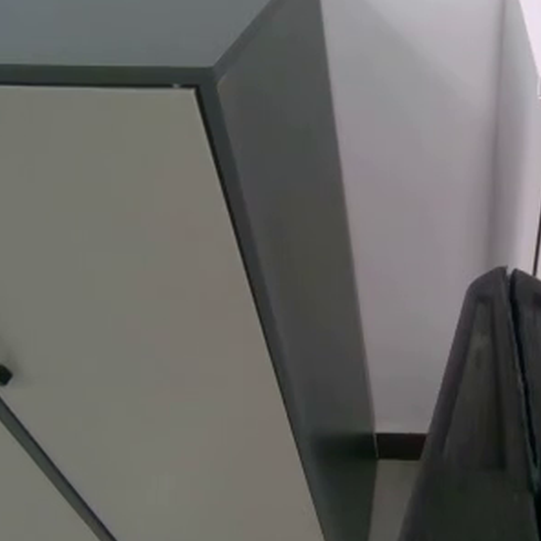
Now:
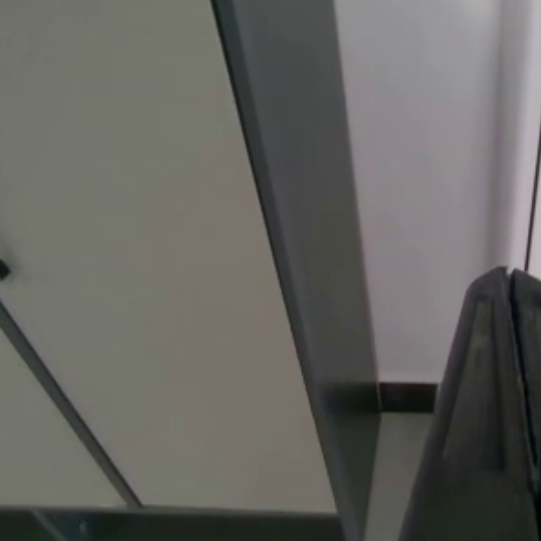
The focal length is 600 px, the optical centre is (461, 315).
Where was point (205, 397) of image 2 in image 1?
[204, 481]
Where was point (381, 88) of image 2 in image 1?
[377, 166]
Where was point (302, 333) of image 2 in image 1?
[300, 427]
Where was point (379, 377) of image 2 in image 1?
[375, 427]
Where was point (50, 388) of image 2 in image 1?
[50, 474]
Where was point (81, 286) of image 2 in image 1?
[81, 387]
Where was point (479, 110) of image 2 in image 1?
[475, 186]
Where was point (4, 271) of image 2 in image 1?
[6, 376]
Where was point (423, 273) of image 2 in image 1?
[419, 334]
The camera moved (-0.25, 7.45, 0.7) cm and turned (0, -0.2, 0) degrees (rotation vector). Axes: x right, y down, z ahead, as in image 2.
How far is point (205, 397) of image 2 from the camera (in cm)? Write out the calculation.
Same point in image 1: (204, 481)
Lens distortion: small
With the camera's turn undone = (204, 481) rotated by (0, 0.2, 0) degrees = (206, 481)
Disparity in y = 481 - 397 = 84 px
Pixels from centre = 481 - 315 = 166 px
Depth = (focal length * move down - pixels from centre * move ahead) / disparity = (600 * 7.45 - 166 * 0.7) / 84 = (4470 - 116.2) / 84 = 4353.8 / 84 = 51.8 cm
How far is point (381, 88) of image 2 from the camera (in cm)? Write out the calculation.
Same point in image 1: (377, 166)
Lens distortion: small
With the camera's turn undone = (377, 166) rotated by (0, 0.2, 0) degrees = (379, 166)
Disparity in y = 166 - 88 = 78 px
Pixels from centre = 166 - 315 = -149 px
Depth = (focal length * move down - pixels from centre * move ahead) / disparity = (600 * 7.45 - (-149) * 0.7) / 78 = (4470 - (-104.3)) / 78 = 4574.3 / 78 = 58.6 cm
